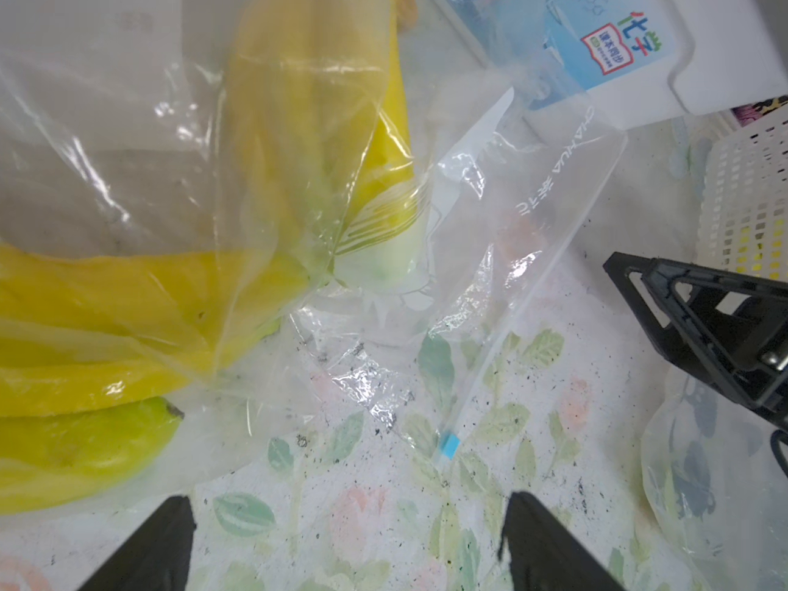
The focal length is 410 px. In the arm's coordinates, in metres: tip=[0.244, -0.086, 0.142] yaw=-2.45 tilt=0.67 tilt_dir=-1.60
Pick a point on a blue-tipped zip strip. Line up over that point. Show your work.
Blue-tipped zip strip: at (542, 270)
Where the gripper would land: (234, 397)
Error right in the image ≈ 0.251 m
Error up in the image ≈ 0.070 m
Image right, in the arm's axes = (cos(yaw), sin(yaw)) = (cos(-2.45), sin(-2.45)) = (-0.770, -0.638)
Image up, in the arm's axes = (-sin(yaw), cos(yaw)) = (0.638, -0.770)
Move = error right · image right + error up · image up = 0.251 · (-0.770, -0.638) + 0.070 · (0.638, -0.770) = (-0.149, -0.214) m
Target = tip + move = (0.244, -0.086) + (-0.149, -0.214) = (0.095, -0.300) m
Length of the move = √((-0.149)² + (-0.214)²) = 0.261 m
Lined up to begin with (within 0.02 m)? 0.261 ≥ 0.02, so no
